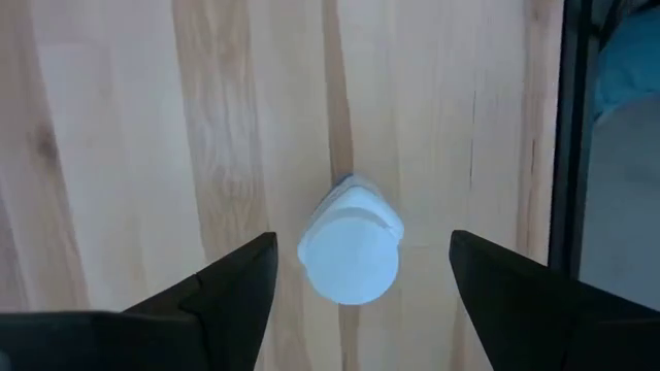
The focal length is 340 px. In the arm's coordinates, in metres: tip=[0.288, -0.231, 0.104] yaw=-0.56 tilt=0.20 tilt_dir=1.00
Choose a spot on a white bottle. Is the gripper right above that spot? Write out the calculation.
White bottle: at (354, 233)
Going straight down, the gripper lands at: (358, 227)
Offset right in the picture ≈ -0.002 m
Offset up in the picture ≈ -0.002 m
Picture right, in the arm's axes = (cos(yaw), sin(yaw)) = (cos(-0.56), sin(-0.56)) = (0.847, -0.531)
Picture up, in the arm's axes = (-sin(yaw), cos(yaw)) = (0.531, 0.847)
Move = offset right × picture right + offset up × picture up = -0.002 × (0.847, -0.531) + (-0.002) × (0.531, 0.847) = (-0.003, -0.001) m
Goal = tip + move = (0.288, -0.231) + (-0.003, -0.001) = (0.285, -0.232) m
Length of the move = √((-0.003)² + (-0.001)²) = 0.003 m
Lined up (within 0.02 m)? 0.003 < 0.02, so yes
